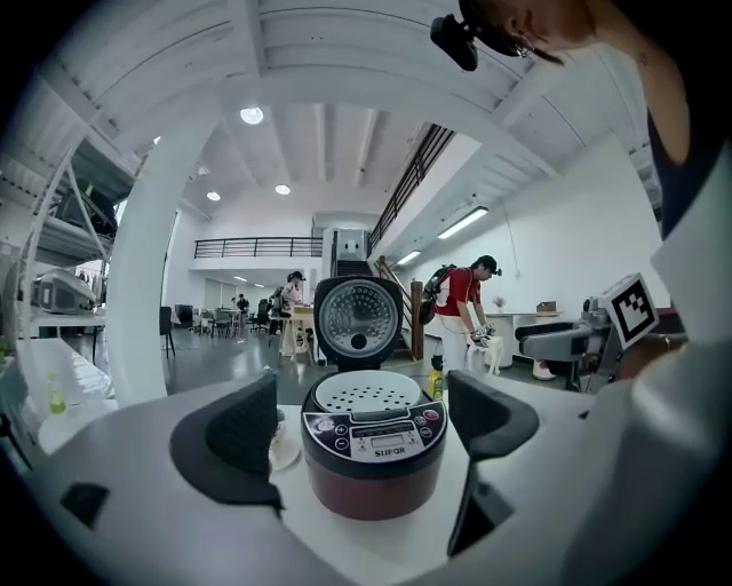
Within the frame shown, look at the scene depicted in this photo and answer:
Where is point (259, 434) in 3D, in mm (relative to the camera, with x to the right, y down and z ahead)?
(-45, 60, 53)

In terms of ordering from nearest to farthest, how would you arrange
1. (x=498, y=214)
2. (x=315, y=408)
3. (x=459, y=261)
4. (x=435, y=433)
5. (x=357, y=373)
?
(x=435, y=433)
(x=315, y=408)
(x=357, y=373)
(x=498, y=214)
(x=459, y=261)

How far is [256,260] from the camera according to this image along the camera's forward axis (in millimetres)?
5380

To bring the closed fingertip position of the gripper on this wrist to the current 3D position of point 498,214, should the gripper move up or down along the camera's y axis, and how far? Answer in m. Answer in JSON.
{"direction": "up", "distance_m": 1.337}

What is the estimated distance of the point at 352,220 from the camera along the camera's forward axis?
645.5 centimetres

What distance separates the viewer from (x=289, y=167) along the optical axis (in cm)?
461.7

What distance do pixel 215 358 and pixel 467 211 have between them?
5.027m

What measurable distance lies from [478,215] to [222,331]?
20.184ft

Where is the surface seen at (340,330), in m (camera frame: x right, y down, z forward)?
(-0.075, 0.112, 0.496)

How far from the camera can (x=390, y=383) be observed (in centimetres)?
42.6

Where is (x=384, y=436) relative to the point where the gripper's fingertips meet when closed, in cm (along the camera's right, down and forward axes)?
(1.6, 12.6, 6.6)

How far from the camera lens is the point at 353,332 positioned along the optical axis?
19.76 inches

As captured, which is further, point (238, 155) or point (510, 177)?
point (238, 155)

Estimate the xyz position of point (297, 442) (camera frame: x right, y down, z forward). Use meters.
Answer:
(-0.187, 0.416, 0.369)

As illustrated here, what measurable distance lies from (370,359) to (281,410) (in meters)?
0.394

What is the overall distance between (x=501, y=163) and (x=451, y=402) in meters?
2.736

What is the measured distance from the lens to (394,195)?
12.910 feet

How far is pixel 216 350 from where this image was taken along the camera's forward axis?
2620 millimetres

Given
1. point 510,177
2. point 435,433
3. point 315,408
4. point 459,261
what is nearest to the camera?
point 435,433

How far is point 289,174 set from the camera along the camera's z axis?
194.31 inches

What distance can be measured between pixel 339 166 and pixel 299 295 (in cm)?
479.0

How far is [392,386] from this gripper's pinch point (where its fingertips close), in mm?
372

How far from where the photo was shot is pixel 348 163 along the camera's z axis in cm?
487.4

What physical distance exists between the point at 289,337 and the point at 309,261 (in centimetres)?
368.1

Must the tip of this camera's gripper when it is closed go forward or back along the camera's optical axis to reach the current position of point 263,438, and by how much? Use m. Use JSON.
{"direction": "back", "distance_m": 0.054}

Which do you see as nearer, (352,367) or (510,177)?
(352,367)

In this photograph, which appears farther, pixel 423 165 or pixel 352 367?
pixel 423 165
